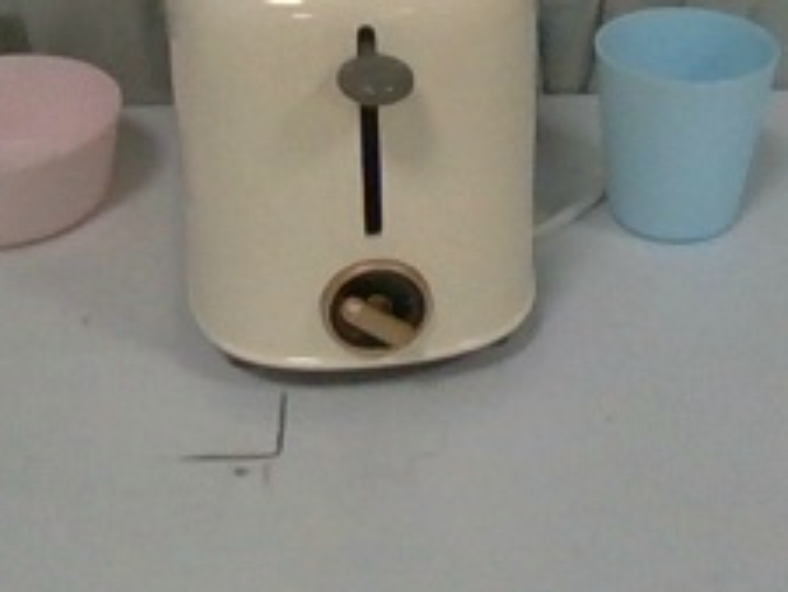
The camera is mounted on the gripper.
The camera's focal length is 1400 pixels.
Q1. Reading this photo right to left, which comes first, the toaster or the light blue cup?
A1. The light blue cup.

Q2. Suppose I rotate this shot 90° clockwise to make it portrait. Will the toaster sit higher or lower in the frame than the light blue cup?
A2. Higher.

